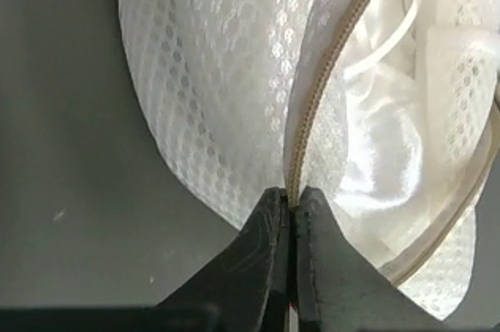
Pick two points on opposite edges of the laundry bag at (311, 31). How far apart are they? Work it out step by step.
Real size ≈ 12.6 cm
Edges: (124, 33), (499, 29)
Apparent size = √((499 − 124)² + (33 − 29)²) = 375 px
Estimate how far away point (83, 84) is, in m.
0.20
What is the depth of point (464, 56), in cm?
20.3
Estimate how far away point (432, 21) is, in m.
0.20
